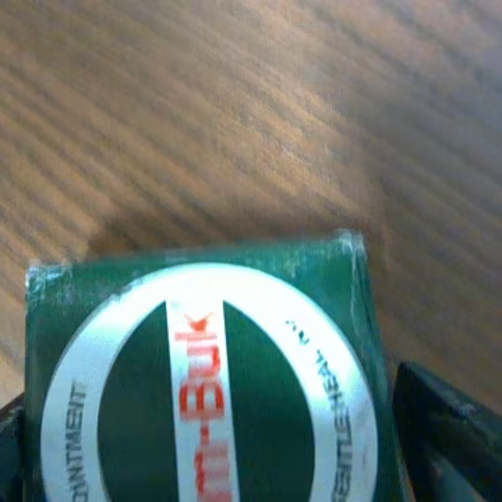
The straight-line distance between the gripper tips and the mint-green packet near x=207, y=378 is 2.5 centimetres.
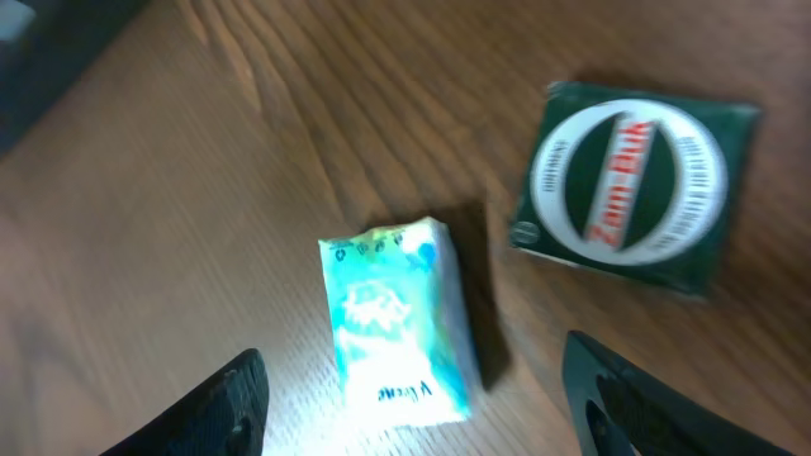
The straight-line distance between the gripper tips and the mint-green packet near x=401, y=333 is 5.4 centimetres.
